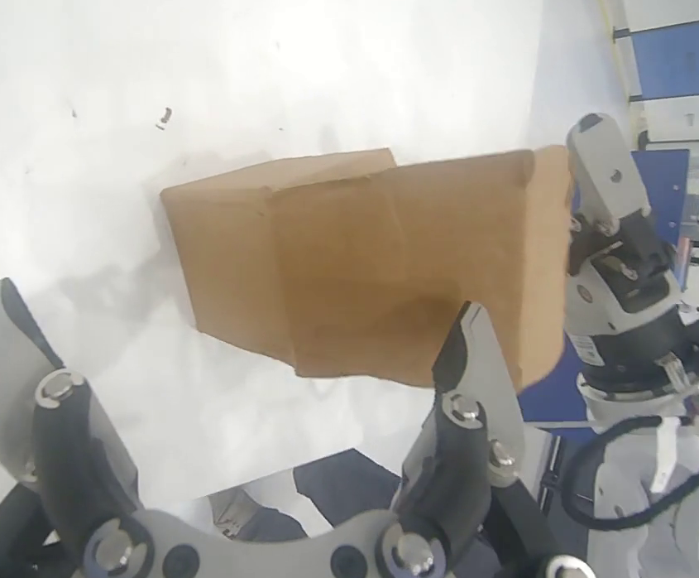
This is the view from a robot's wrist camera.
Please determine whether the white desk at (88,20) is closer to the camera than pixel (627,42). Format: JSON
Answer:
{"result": true}
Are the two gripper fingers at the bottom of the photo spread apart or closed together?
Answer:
Spread apart
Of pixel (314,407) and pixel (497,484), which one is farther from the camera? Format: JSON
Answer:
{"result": "pixel (314,407)"}
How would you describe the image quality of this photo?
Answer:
The photo is bright but slightly hazy and soft, with a washed-out look.
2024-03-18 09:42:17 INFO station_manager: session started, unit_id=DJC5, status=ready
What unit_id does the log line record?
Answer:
DJC5
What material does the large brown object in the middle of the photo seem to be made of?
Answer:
Cardboard
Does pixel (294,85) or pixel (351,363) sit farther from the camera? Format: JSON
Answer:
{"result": "pixel (294,85)"}
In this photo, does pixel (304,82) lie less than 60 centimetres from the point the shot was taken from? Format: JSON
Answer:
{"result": true}
